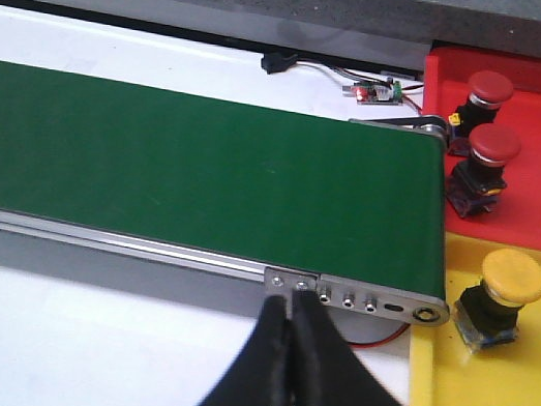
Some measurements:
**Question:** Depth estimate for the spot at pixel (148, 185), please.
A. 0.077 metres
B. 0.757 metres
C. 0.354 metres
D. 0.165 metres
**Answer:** C

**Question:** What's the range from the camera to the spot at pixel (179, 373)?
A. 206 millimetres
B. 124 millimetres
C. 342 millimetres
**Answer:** C

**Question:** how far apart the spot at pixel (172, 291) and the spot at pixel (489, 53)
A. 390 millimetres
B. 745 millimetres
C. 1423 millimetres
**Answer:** A

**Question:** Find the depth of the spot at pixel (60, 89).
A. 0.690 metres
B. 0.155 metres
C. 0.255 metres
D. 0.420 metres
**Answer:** D

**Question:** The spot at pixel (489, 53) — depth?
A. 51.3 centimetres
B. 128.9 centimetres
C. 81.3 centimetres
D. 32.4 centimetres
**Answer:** A

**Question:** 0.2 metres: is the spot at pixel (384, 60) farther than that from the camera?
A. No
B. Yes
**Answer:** B

